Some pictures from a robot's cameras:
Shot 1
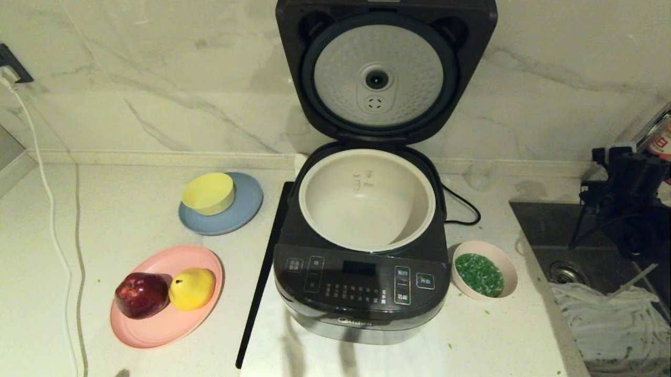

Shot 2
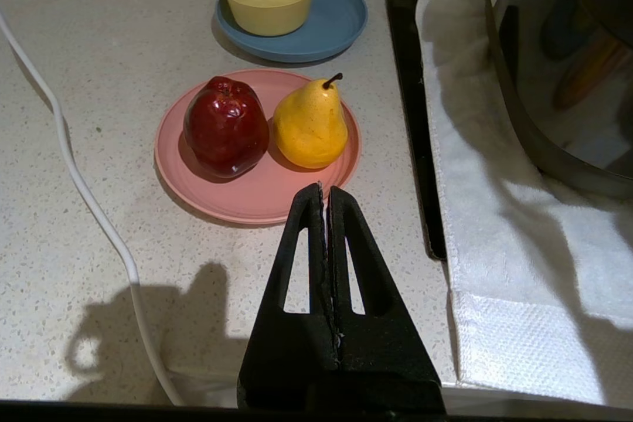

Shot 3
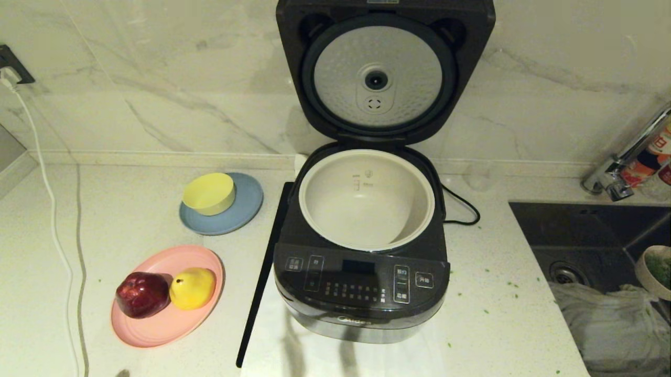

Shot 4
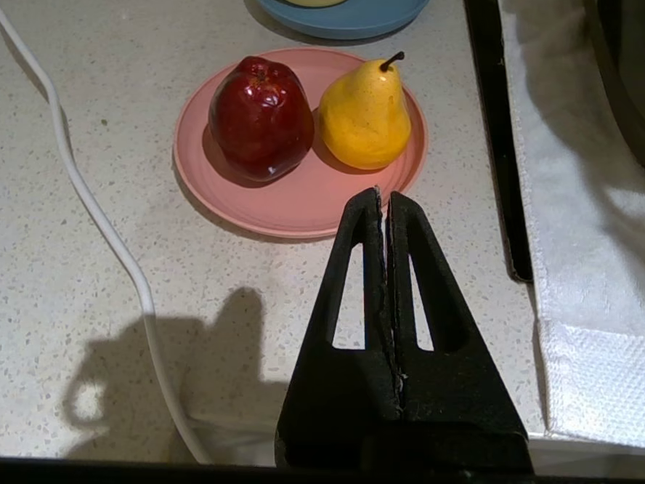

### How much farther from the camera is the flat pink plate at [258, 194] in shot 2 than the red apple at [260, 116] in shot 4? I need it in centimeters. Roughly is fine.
5 cm

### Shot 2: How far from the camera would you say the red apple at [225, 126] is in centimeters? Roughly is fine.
approx. 29 cm

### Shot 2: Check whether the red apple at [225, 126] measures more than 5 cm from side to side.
yes

